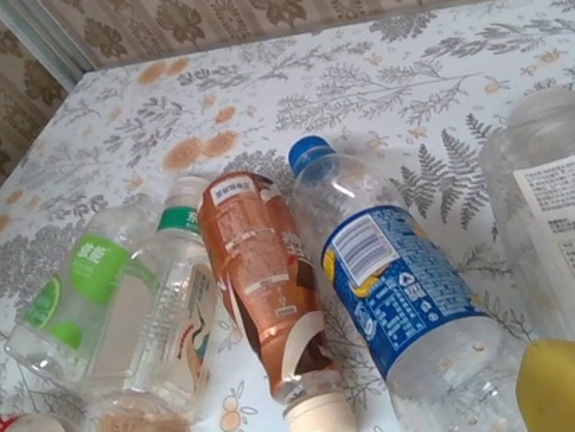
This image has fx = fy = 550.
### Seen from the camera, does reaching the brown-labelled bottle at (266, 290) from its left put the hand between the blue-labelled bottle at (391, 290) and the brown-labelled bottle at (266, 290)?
no

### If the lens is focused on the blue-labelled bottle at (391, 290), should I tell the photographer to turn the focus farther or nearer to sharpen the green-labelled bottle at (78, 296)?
farther

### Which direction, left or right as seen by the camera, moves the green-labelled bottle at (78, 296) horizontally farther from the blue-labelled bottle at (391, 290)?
left

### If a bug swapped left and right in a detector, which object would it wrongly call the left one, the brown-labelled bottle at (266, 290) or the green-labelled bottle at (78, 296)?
the brown-labelled bottle

